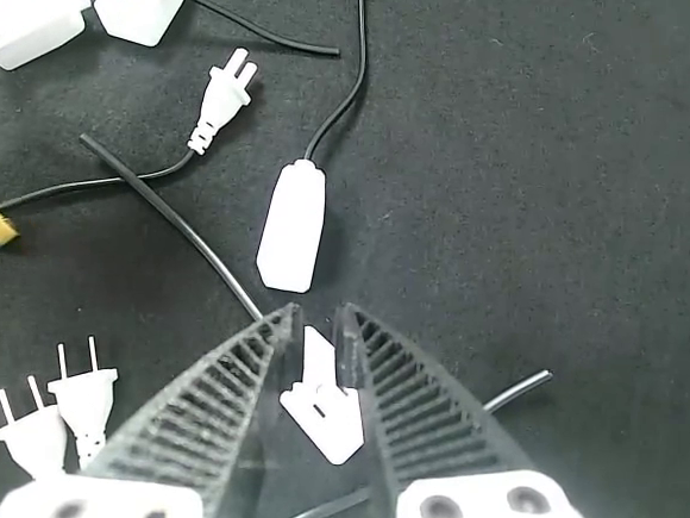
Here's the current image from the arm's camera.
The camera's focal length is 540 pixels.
1. What's the depth of the small white outlet socket at pixel x=324, y=401 in this frame? (in mm)
205 mm
2. Tell me how far into the scene pixel x=629, y=239 sits, measured from the camera. (in mm)
245 mm
3. Where along the depth axis is the longer white socket at pixel x=292, y=224, counting from the camera? (in mm)
220 mm
4. Pixel x=453, y=438 is how far from the camera? (in mm)
91 mm
5. Tell me the distance from the camera to pixel x=543, y=260. (in mm)
242 mm
6. Tell me the distance from the camera to pixel x=183, y=237. (in mm)
245 mm
7. Guess how far pixel x=12, y=74 is from the lens. (in mm)
270 mm
